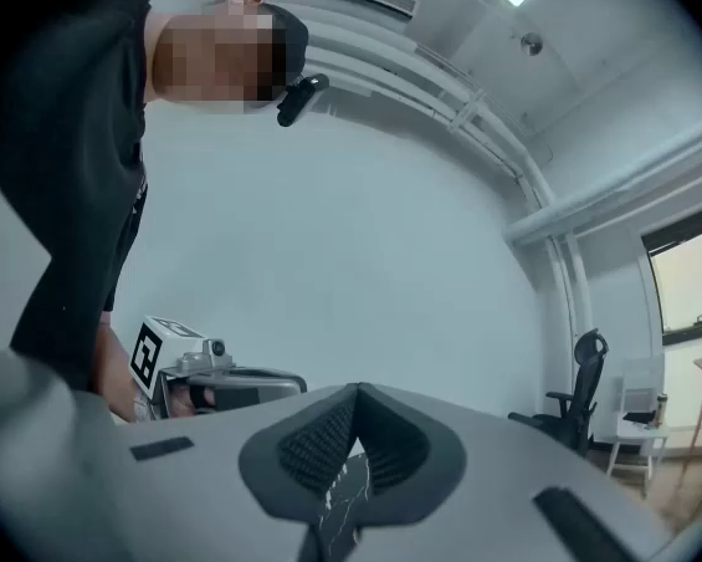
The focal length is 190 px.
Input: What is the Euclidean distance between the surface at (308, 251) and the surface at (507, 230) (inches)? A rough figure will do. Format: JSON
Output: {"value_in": 70}
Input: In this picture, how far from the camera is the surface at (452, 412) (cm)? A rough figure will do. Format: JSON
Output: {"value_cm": 6}
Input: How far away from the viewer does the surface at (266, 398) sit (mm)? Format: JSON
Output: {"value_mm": 138}
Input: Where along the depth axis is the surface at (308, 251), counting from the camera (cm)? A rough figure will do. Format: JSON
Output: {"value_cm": 79}
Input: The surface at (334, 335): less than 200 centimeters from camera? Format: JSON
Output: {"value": true}
